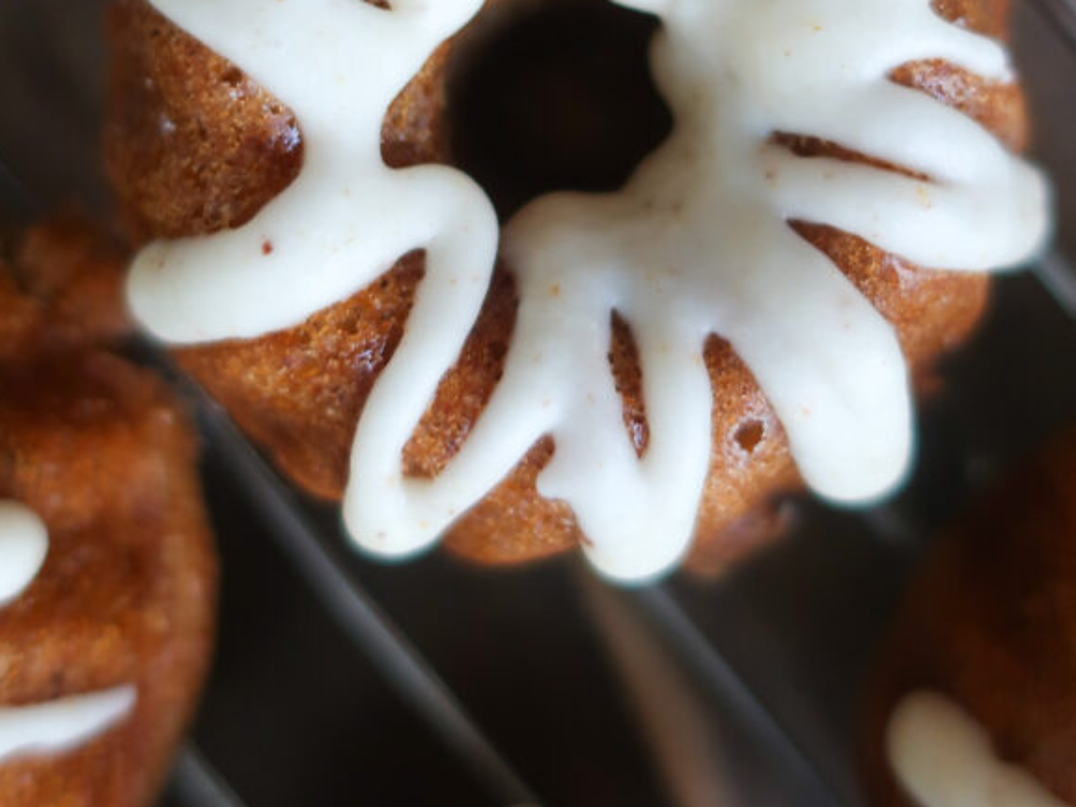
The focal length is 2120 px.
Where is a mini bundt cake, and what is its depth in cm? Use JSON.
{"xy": [748, 77], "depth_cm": 18.7}
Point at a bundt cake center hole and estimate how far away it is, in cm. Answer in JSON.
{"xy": [554, 97], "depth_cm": 21.2}
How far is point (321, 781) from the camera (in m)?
0.23
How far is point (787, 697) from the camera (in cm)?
22.8
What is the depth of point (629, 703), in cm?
22.8
